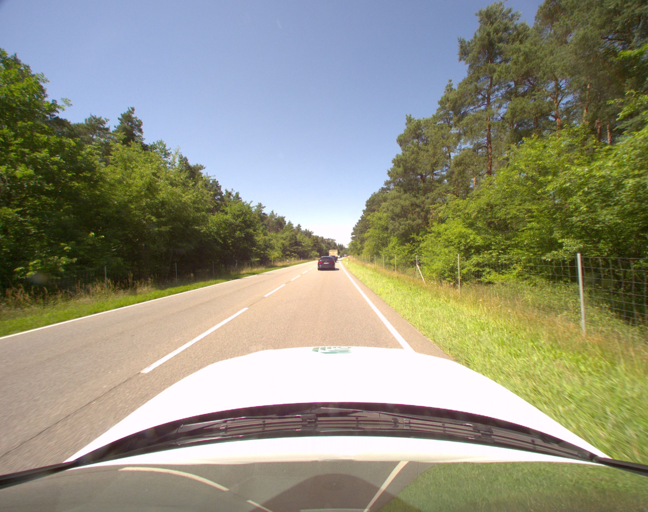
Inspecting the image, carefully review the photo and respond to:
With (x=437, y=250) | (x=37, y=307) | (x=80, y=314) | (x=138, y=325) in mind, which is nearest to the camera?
(x=138, y=325)

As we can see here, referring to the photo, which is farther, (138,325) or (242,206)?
(242,206)

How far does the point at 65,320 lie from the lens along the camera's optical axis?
6.25m

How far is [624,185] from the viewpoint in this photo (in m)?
4.79

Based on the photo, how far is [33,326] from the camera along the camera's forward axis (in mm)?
5628

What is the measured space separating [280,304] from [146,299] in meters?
5.36

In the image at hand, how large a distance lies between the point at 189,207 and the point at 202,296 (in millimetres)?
8732

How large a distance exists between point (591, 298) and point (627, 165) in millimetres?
3841

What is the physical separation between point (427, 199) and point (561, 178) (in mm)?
20796

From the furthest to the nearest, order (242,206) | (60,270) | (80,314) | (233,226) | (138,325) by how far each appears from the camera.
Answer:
(242,206) → (233,226) → (60,270) → (80,314) → (138,325)

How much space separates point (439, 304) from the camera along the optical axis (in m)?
6.82

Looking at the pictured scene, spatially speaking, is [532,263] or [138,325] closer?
[138,325]

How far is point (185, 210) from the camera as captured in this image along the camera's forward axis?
53.5 feet

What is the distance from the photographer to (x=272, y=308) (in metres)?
7.08

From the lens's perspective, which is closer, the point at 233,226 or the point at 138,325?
the point at 138,325

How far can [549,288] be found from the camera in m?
8.84

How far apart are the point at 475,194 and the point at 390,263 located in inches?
637

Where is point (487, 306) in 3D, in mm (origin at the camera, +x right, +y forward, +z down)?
(4024, 6143, 1296)

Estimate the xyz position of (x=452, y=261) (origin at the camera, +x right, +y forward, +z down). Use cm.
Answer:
(796, 1563, 47)

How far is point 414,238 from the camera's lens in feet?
102

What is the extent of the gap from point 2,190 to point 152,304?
27.3 feet

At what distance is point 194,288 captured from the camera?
39.7ft

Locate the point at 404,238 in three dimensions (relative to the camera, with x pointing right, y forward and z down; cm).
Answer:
(992, 3164, -212)
